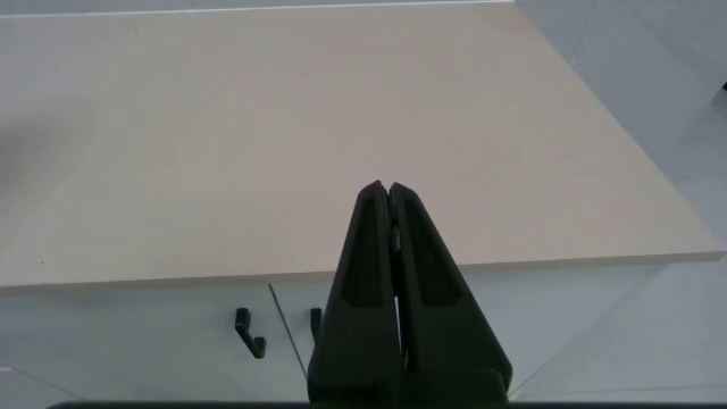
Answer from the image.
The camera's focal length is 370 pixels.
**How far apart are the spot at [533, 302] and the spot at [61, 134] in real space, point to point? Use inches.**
23.4 inches.

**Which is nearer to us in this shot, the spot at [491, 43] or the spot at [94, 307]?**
The spot at [94, 307].

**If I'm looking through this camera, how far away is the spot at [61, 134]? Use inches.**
17.9 inches.

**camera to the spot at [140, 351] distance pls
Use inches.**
18.7 inches.

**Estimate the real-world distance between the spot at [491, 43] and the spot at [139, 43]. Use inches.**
22.7 inches.

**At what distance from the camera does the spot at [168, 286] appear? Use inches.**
13.0 inches.

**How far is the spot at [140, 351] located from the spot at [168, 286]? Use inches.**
8.6 inches.

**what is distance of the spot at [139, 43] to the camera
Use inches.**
23.9 inches.

